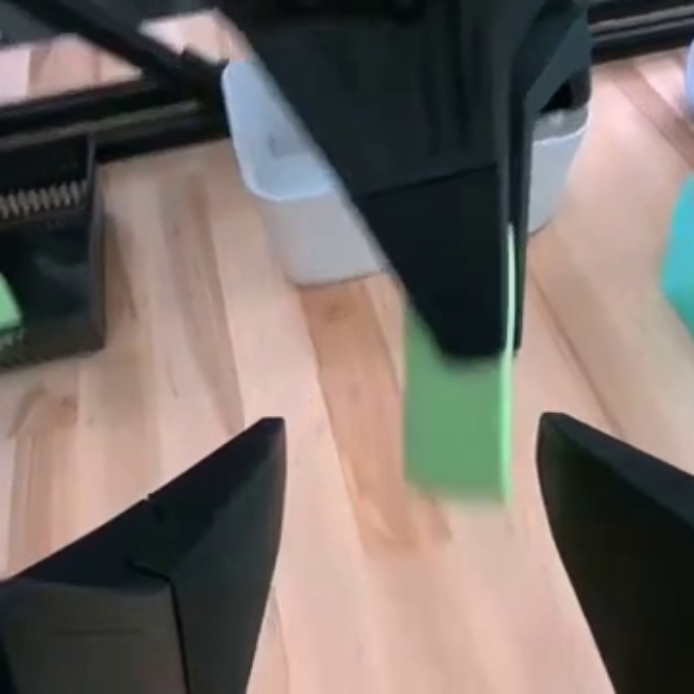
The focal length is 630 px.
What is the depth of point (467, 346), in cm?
11.8
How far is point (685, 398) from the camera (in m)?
0.333
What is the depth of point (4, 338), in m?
0.325
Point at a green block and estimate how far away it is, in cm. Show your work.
Position in the image: (459, 392)
Opposite edges: (408, 368), (512, 371)
Apparent size = √((512 − 408)² + (371 − 368)²) = 104 px
Actual size ≈ 2.0 cm
Distance from the camera = focal length × actual size ÷ apparent size = 630 × 2.0 ÷ 104 = 12.1 cm
